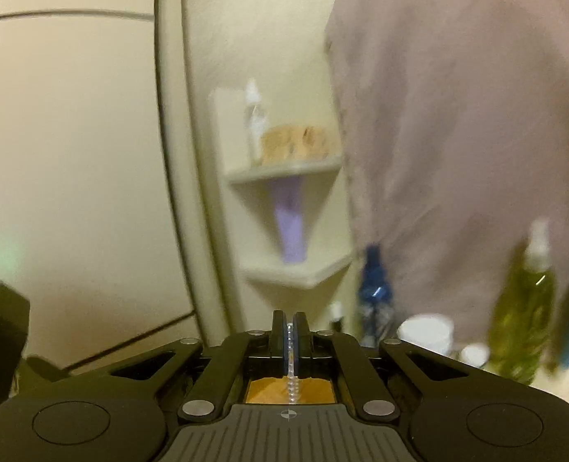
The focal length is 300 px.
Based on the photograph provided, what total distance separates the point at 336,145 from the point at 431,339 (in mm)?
263

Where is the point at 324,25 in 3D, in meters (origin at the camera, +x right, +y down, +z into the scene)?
(0.056, -0.291, 0.364)

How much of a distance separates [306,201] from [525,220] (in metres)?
0.27

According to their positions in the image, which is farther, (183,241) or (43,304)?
(183,241)

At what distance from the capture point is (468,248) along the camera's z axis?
297 mm

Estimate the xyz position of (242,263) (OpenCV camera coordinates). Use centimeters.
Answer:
(-5.8, 4.4, 42.0)

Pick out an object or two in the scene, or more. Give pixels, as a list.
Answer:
- clear bead necklace (291, 376)

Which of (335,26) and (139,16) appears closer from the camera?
(335,26)

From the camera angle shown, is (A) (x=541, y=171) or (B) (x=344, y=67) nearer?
(A) (x=541, y=171)

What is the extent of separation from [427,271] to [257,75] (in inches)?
14.93

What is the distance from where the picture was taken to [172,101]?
533 mm

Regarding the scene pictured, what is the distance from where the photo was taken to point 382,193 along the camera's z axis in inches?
14.02

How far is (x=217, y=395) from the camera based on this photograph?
0.06m

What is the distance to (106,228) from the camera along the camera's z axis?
1.528ft

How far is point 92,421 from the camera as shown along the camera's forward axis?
0.04 metres

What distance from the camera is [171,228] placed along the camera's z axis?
56.3cm

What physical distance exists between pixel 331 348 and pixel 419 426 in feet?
0.15

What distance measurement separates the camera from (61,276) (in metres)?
0.41
